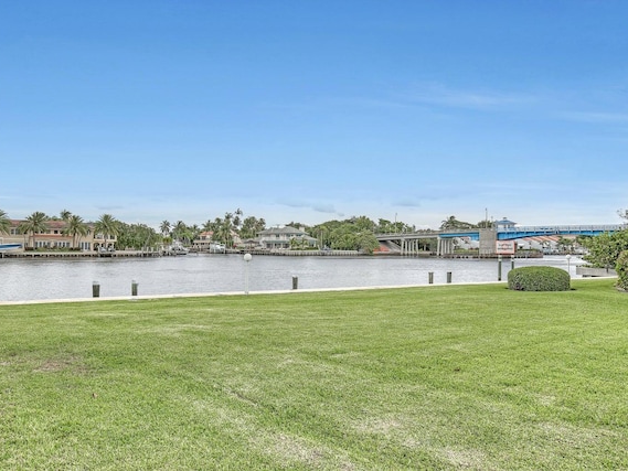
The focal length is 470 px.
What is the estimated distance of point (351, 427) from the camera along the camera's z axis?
371 cm

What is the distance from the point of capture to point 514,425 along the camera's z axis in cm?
379

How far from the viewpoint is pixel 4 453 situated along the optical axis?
317cm

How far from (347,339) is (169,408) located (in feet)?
12.0

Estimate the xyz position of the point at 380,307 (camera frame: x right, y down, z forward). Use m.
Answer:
(1.58, 1.73, 11.24)

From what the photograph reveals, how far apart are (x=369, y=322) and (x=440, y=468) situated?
579 centimetres

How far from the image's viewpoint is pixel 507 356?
19.9 feet

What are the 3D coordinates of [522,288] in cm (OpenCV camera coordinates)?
(674, 172, 1528)

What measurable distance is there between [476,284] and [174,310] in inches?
542

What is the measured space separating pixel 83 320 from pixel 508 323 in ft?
26.3

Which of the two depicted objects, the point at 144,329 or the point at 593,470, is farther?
the point at 144,329

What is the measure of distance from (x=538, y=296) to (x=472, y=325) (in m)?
5.96

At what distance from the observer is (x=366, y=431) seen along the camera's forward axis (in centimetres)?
363

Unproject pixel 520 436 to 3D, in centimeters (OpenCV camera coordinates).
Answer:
(157, 153, 359)

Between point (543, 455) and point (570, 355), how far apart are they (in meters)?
3.31

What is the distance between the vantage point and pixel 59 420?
3.72 metres

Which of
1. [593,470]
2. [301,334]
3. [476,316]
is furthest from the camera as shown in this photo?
[476,316]

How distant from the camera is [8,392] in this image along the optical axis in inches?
173

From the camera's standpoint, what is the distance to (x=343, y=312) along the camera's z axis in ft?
34.1

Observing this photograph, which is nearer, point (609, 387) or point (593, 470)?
point (593, 470)

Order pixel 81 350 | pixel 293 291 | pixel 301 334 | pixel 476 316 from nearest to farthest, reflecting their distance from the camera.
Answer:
1. pixel 81 350
2. pixel 301 334
3. pixel 476 316
4. pixel 293 291

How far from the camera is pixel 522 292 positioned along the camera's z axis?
1450 centimetres

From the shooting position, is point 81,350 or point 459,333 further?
point 459,333
